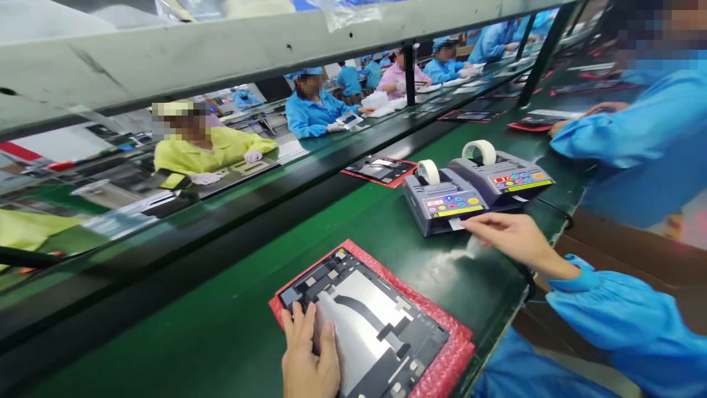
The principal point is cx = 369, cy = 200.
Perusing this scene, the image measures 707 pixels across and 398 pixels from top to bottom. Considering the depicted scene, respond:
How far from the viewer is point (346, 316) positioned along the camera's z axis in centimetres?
27.6

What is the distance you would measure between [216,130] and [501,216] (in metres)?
1.348

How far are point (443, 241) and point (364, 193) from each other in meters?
0.309

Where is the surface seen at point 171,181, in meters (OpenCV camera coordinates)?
(-0.932, -0.119, 0.814)

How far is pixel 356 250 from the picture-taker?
1.211ft

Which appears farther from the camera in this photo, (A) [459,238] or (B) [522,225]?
(A) [459,238]

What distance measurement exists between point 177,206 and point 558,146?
4.628 feet

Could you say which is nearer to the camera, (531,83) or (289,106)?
(531,83)

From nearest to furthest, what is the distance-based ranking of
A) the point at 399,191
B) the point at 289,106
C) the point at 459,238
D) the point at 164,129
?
the point at 459,238
the point at 399,191
the point at 164,129
the point at 289,106

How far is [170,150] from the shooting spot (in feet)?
2.832

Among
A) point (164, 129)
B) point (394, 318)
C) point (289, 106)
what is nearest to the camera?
point (394, 318)

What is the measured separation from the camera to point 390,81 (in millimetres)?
1508

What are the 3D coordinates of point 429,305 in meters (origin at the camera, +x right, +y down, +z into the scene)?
(0.091, 0.211, 0.263)

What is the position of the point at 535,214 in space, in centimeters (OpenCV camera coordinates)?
(37.3, 4.1, 38.9)

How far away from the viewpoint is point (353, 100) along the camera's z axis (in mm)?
4103

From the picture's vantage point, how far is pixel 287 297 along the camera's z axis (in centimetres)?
32.1

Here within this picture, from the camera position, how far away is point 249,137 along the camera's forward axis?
1.056m

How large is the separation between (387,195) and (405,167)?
0.196 meters

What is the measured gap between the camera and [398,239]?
0.415m

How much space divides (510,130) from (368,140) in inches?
32.44

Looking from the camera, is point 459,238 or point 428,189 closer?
point 428,189

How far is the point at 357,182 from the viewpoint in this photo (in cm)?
63.9

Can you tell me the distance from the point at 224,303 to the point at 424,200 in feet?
1.731
